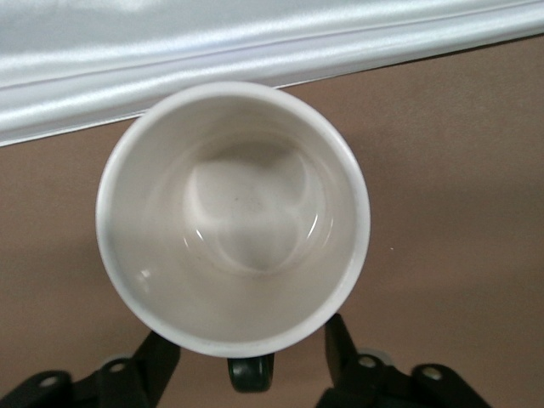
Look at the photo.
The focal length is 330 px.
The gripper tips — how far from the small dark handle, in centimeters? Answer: Approximately 3.0 centimetres.
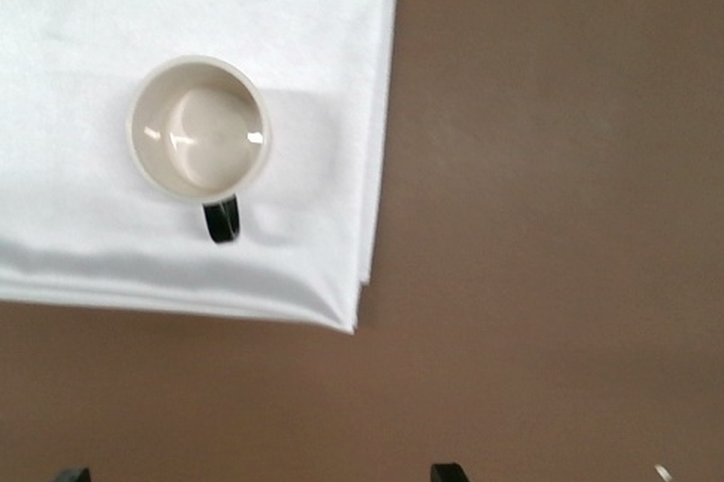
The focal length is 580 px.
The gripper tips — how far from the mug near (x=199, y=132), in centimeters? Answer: Approximately 34.7 centimetres.
